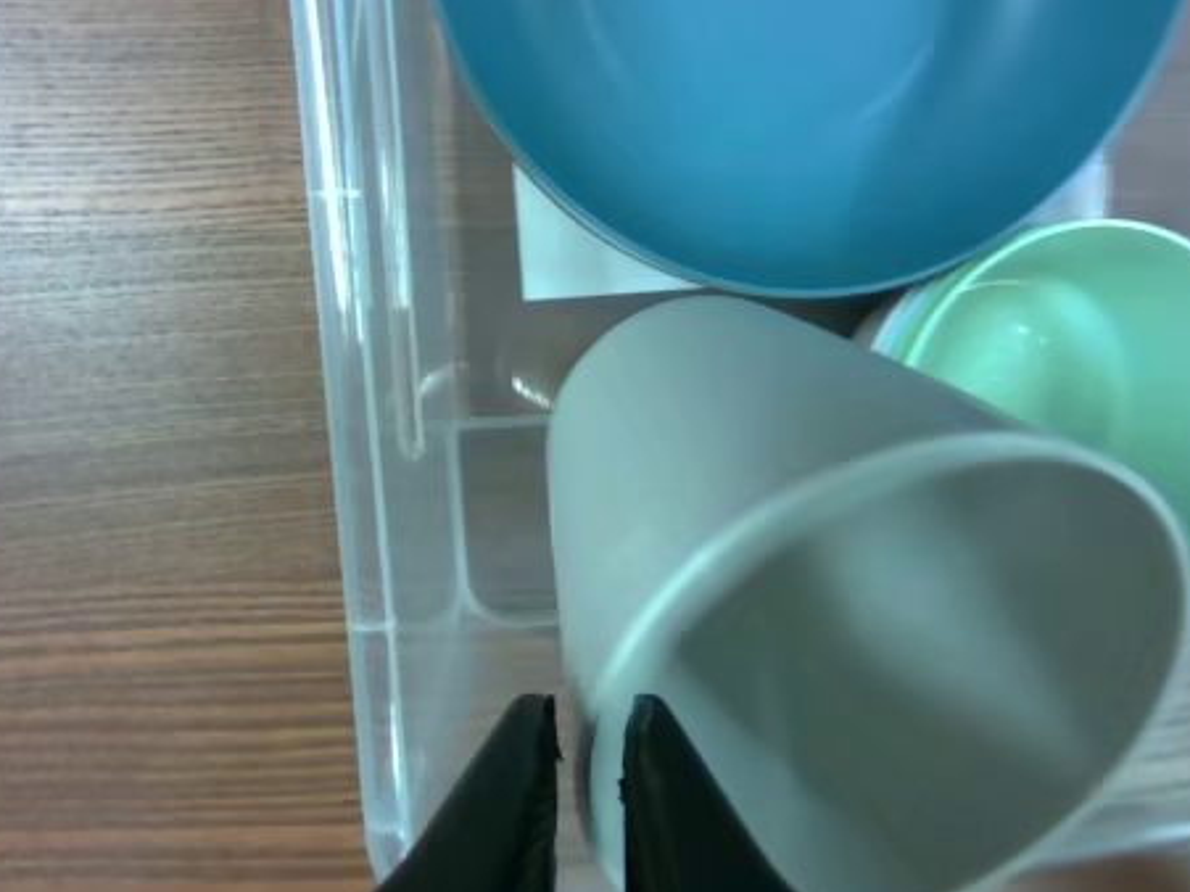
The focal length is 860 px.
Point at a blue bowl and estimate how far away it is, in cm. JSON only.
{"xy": [798, 117], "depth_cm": 27.8}
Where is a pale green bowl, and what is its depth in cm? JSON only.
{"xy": [1091, 328], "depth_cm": 28.2}
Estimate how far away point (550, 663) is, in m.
0.31
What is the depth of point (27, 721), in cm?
29.4
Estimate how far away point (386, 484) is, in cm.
29.6
